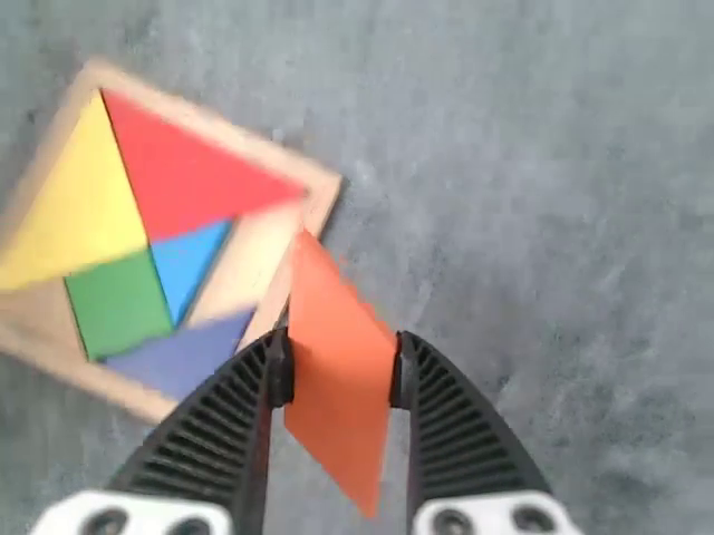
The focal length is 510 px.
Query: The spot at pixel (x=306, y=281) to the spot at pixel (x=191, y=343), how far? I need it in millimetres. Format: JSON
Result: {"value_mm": 116}
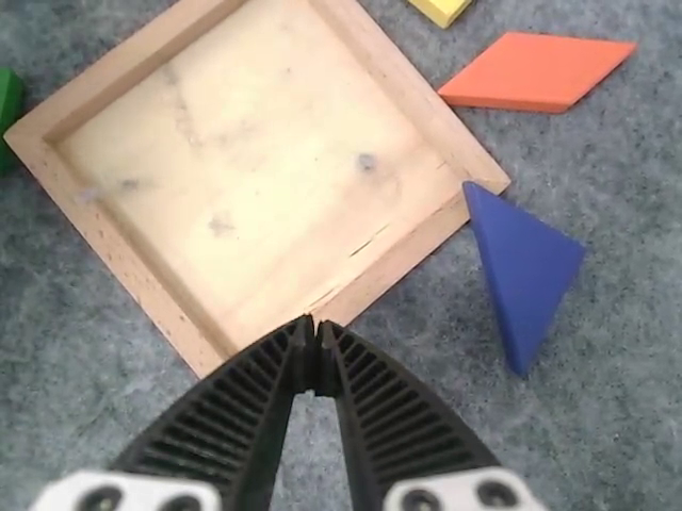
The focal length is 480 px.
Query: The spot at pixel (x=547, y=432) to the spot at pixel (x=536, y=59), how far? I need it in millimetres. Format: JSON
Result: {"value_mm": 132}
